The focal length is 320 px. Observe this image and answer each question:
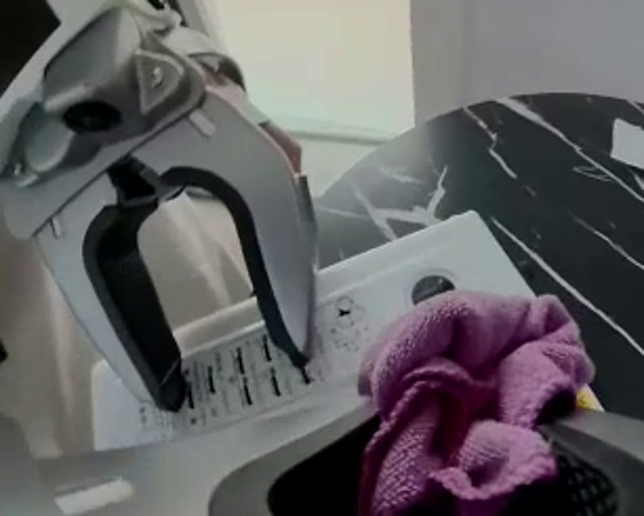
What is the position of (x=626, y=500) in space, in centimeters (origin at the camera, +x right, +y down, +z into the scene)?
(5.2, 5.0, 3.4)

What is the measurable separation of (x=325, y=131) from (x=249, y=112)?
132.1 centimetres

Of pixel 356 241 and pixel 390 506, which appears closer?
pixel 390 506

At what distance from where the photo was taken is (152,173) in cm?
11.7

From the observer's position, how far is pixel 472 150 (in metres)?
0.301

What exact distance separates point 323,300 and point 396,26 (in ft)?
3.263

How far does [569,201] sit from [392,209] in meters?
0.174

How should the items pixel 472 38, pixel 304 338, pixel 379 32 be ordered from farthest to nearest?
1. pixel 379 32
2. pixel 472 38
3. pixel 304 338

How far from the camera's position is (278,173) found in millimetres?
118

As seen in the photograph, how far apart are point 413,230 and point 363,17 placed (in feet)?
3.017

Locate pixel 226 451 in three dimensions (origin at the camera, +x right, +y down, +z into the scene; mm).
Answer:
(-49, 88, 144)

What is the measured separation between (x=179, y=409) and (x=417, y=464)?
0.439ft

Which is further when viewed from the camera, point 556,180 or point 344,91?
point 344,91

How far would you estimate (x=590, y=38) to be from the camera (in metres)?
0.356

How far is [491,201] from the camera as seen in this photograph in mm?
262

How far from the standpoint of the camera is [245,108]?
11.7 centimetres

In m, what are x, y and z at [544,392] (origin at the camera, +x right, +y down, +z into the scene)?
(0.056, 0.038, 0.067)

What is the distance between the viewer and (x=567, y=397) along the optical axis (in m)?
0.067

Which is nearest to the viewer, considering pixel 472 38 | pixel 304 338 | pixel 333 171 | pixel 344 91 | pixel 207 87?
pixel 207 87

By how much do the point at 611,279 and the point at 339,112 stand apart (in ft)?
3.997

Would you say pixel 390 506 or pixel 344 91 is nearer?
pixel 390 506

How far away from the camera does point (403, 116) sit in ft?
3.616

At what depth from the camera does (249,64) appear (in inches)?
47.48
